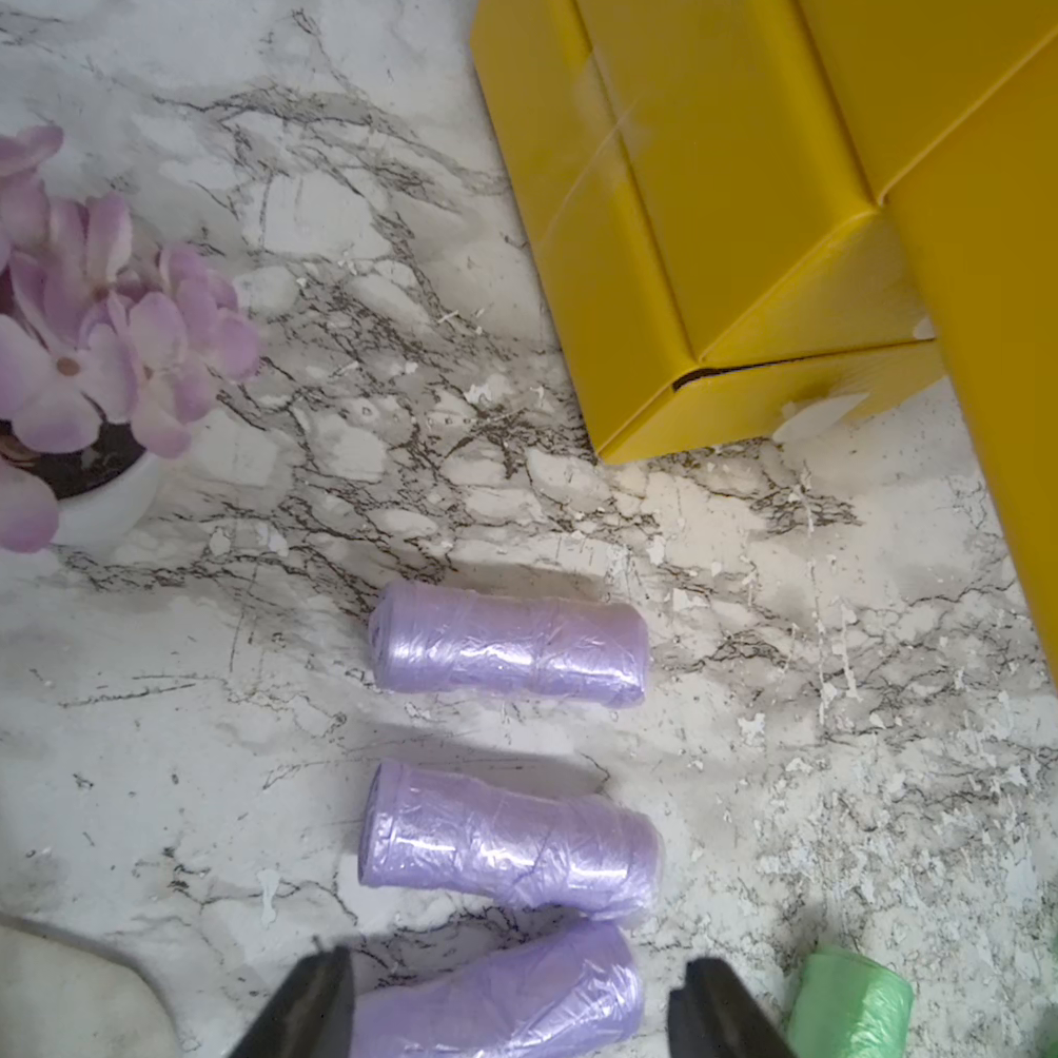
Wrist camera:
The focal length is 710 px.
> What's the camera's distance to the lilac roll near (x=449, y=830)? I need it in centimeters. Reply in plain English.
Looks like 22 centimetres.
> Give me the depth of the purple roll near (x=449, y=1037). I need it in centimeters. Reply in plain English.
It's 21 centimetres away.
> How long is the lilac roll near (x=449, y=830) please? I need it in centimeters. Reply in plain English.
Roughly 10 centimetres.
